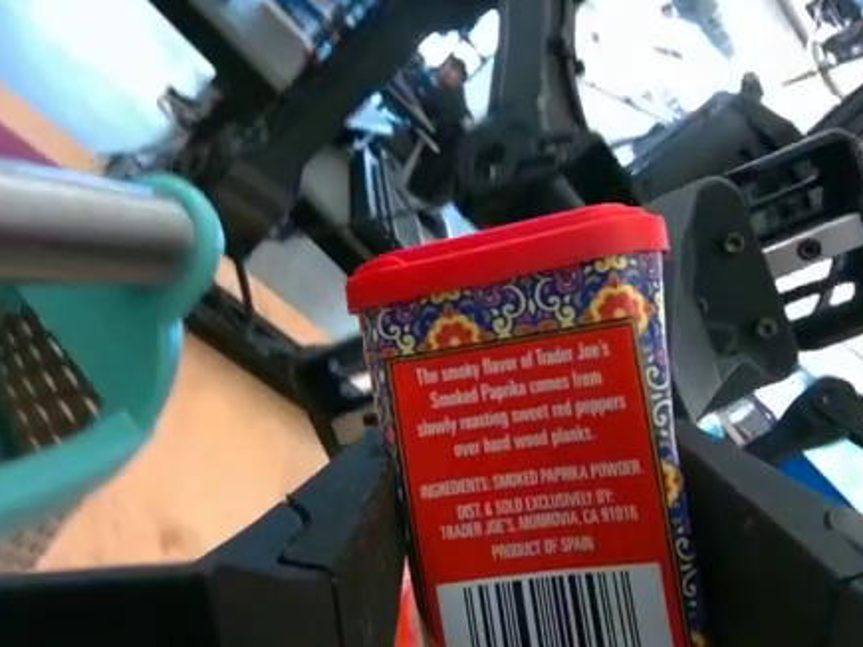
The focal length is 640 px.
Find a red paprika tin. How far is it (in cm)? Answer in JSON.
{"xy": [510, 314], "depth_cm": 8.6}
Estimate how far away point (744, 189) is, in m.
0.176
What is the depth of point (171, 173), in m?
0.502
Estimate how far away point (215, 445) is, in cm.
49.2
